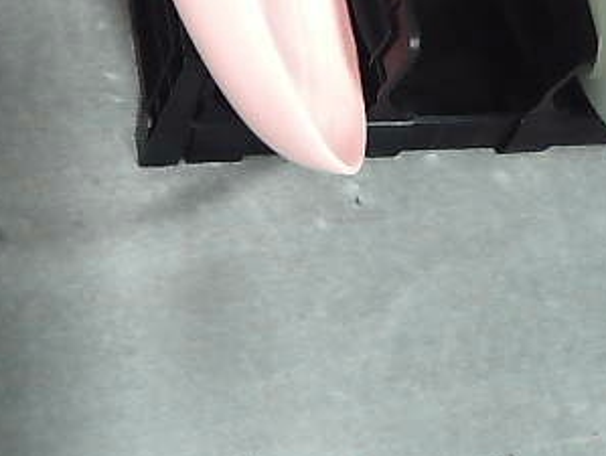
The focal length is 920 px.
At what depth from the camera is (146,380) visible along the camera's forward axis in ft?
1.088

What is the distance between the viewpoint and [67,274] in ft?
1.101

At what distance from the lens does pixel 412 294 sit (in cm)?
38.1

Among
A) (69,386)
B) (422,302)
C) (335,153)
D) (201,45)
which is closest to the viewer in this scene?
(201,45)

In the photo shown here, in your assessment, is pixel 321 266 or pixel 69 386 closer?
pixel 69 386

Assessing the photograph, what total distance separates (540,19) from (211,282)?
0.587 ft

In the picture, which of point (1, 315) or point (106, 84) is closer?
point (1, 315)

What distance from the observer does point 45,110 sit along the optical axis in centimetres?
35.6

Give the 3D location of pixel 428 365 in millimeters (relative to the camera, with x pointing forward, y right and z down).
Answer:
(371, 50, 55)

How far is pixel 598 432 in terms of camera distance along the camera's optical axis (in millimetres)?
386

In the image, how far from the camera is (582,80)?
38.3 centimetres

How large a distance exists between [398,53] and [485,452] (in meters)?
0.158

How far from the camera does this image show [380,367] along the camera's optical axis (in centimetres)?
36.4

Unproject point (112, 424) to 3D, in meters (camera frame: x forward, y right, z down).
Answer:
(0.321, -0.068, 0.070)

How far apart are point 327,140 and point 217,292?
98 millimetres

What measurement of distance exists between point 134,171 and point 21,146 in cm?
4.4

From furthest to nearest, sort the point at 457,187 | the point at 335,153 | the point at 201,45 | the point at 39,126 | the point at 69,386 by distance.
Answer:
the point at 457,187 → the point at 39,126 → the point at 69,386 → the point at 335,153 → the point at 201,45

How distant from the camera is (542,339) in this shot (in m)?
0.393

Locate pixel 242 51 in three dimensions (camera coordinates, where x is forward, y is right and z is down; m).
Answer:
(0.251, -0.017, -0.048)

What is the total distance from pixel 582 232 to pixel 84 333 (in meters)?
0.225

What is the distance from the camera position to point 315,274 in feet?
1.213

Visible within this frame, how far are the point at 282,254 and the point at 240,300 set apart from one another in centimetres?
2.8

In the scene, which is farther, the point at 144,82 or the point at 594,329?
the point at 594,329
